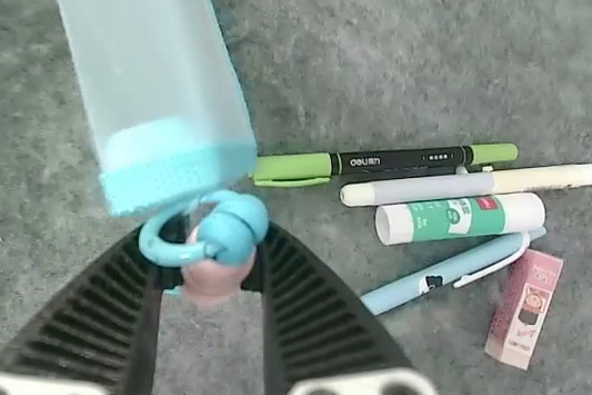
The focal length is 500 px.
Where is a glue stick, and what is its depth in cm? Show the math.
Pixel: (459, 217)
Opposite edges: (375, 226), (545, 210)
Apparent size = √((545 - 375)² + (226 - 210)²) = 171 px
Physical size ≈ 8.7 cm
Distance = focal length × physical size / apparent size = 500 × 8.7 / 171 = 25.4 cm
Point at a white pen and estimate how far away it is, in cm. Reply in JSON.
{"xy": [470, 183], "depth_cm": 26.0}
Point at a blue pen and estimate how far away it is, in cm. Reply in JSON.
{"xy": [441, 269], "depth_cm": 26.0}
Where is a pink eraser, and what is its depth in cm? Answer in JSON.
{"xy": [523, 308], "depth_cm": 25.8}
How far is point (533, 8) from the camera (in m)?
0.27
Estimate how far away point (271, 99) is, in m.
0.25
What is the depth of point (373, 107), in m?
0.26
